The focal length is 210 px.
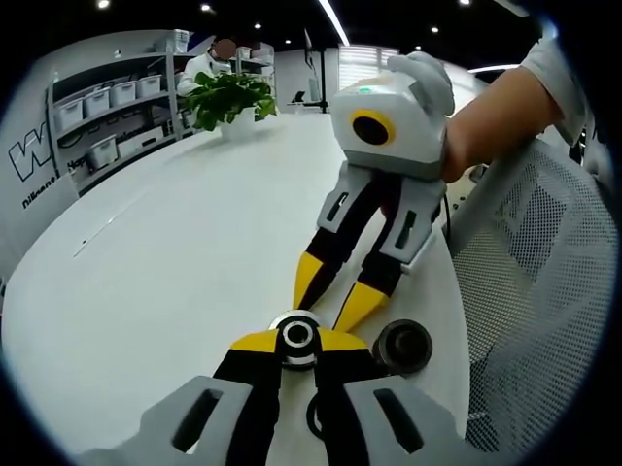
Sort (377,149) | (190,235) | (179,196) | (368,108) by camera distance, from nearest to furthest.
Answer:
1. (368,108)
2. (377,149)
3. (190,235)
4. (179,196)

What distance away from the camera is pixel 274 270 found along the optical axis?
0.630ft

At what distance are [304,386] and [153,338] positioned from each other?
13.3cm

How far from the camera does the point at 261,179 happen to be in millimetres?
367

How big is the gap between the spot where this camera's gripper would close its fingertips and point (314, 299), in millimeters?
42

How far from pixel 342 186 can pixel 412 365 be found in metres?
0.144

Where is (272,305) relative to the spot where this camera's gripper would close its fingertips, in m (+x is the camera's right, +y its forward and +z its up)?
(-0.032, 0.046, 0.002)

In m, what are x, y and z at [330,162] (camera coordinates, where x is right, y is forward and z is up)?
(0.052, 0.436, 0.166)

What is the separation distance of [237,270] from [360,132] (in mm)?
160

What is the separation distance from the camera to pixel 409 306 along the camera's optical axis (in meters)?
0.156

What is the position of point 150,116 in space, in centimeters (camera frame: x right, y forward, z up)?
(-197.5, 167.5, 151.2)

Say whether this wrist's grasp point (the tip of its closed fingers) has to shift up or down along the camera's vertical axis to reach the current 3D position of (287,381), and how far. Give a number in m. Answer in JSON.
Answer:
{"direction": "down", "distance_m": 0.037}

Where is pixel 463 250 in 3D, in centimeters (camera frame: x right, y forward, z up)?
(20.7, 21.6, -1.8)

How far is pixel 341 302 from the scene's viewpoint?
16.3 centimetres

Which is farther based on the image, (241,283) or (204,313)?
(241,283)

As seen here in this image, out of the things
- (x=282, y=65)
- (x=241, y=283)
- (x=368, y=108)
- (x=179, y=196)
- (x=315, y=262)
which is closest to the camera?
(x=368, y=108)

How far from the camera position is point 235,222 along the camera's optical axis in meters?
0.255

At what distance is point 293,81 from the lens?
3.837m

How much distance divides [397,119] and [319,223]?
3.84 inches

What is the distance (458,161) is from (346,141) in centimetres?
10.7

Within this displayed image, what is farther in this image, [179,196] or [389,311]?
[179,196]

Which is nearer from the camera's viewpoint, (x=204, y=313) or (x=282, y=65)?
(x=204, y=313)

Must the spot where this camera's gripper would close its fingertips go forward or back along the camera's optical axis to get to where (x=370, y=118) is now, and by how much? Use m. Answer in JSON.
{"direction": "back", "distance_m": 0.020}

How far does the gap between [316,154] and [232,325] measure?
446 millimetres

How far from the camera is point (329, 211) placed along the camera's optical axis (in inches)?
6.30

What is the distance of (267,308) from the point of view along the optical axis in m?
0.159

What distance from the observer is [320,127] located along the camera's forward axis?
870 mm
